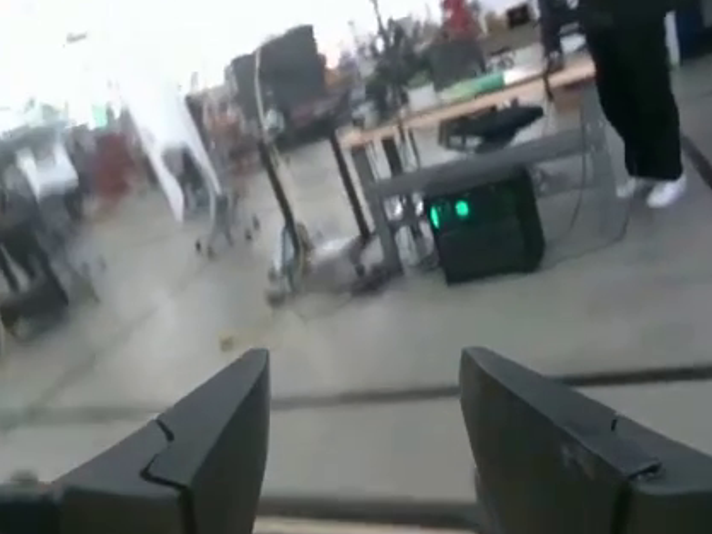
Question: Give me the difference in range between pixel column 195, row 152 and pixel column 547, row 330, the first being farther. Measure in metres. Just the number.
Answer: 2.22

Question: Give me the difference in range between pixel column 337, row 29 and pixel column 475, row 190, the first being farther. Measure in metres. Just the number.
Answer: 0.79

Question: Give me the difference in range between pixel column 110, row 188 and pixel column 468, row 137, the first being farther. Measure in metres. Just the number.
Answer: 1.40

Question: how far apart pixel column 468, row 137 and pixel column 475, row 190
Measure in metres. Just the number.
Answer: 0.49

Question: From the camera, how far is pixel column 277, row 106 in metres? Just the number.
Answer: 3.12

